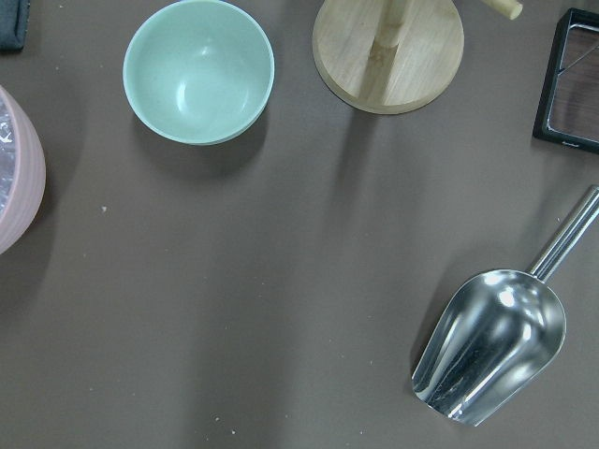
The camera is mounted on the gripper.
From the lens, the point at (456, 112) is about 43.0 cm away.
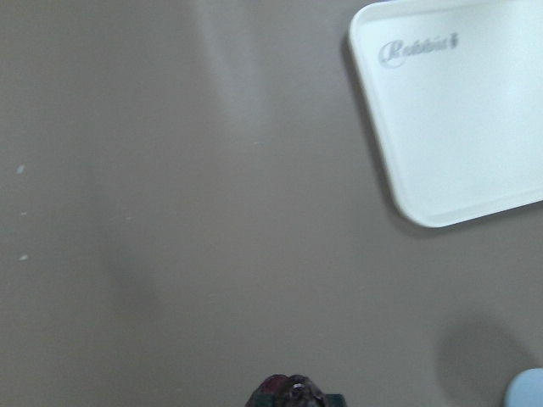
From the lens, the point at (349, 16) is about 38.8 cm away.
